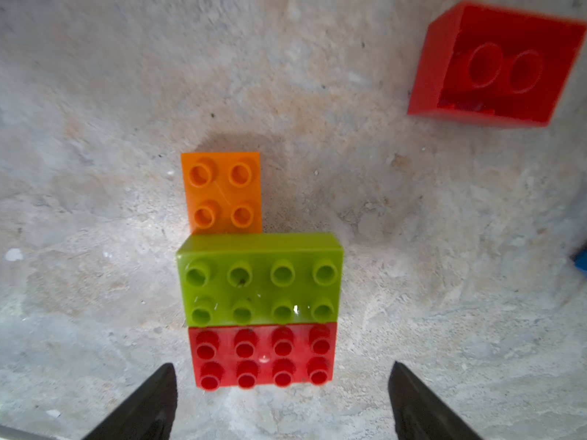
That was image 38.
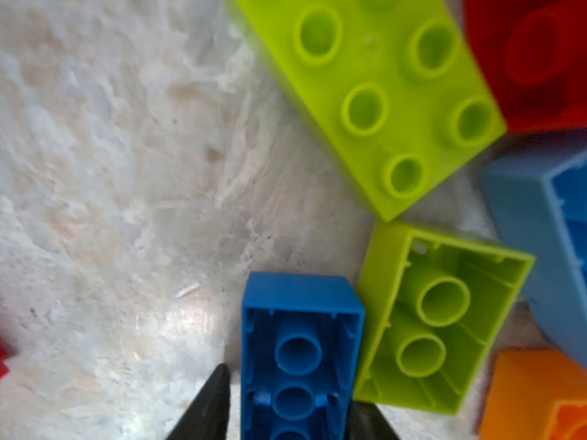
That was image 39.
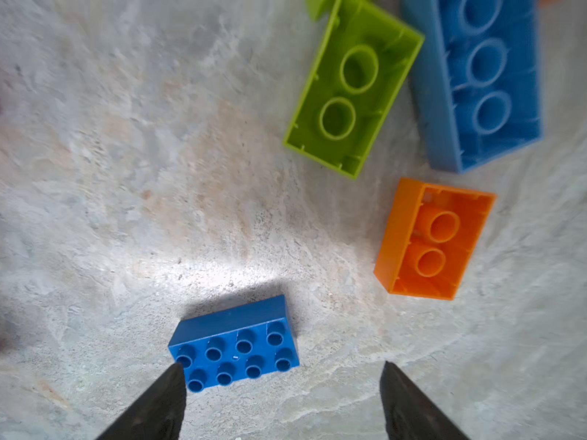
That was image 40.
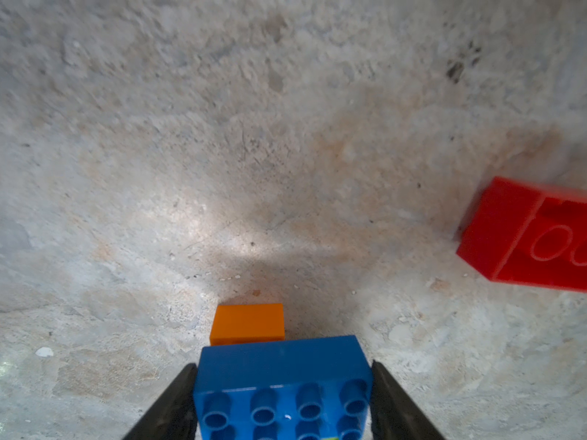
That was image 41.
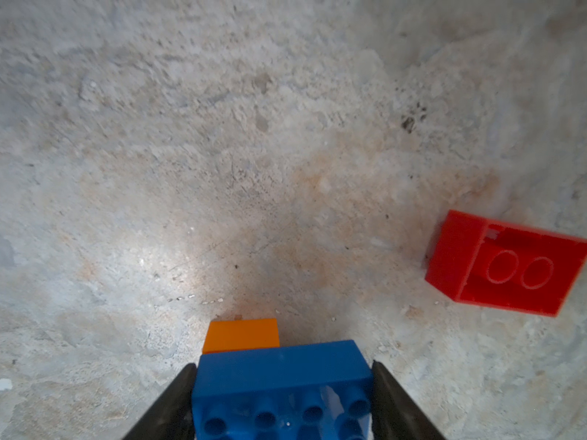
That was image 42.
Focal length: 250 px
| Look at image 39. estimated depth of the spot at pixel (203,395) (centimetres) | 7 |
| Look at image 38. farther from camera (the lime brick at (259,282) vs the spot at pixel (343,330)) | spot at pixel (343,330) |
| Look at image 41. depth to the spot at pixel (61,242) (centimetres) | 10 |
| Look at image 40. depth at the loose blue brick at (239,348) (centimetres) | 12 |
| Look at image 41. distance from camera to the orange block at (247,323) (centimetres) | 11 |
